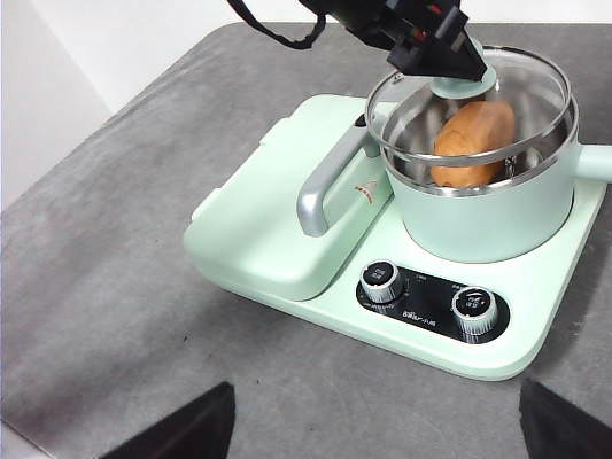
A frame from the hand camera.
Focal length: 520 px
Q: which way to slide the silver handle at pixel (310, 203) so it lines up with the gripper, left or right in the photo?
A. right
B. left
A: A
Q: Which horizontal direction in the frame should the gripper slide to get away from the orange-brown potato at pixel (483, 126)?
A. right
B. left
A: B
Q: To avoid the orange-brown potato at pixel (483, 126), does the gripper need to move down or up in the image?
A. down
B. up
A: A
Q: Hey, if I nudge the gripper 60 cm forward, are the fingertips going to end up past the orange-brown potato at pixel (483, 126)?
A. No
B. Yes
A: B
